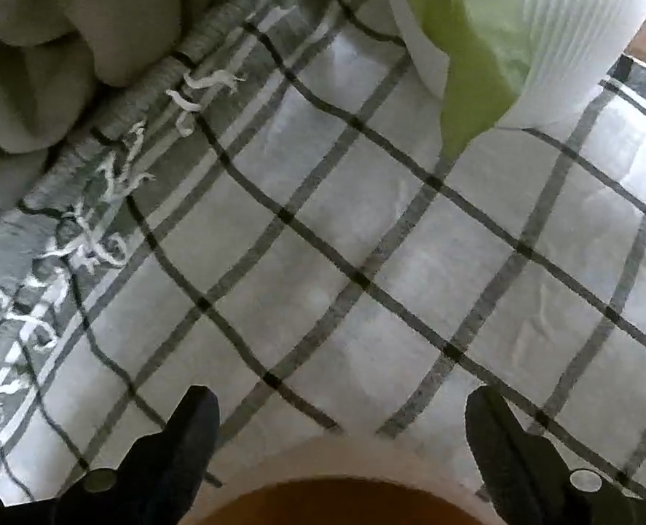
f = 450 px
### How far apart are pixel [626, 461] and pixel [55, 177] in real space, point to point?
~333 mm

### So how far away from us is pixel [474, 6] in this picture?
~98 mm

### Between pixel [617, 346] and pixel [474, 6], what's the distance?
~163 mm

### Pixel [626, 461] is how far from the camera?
~157 mm

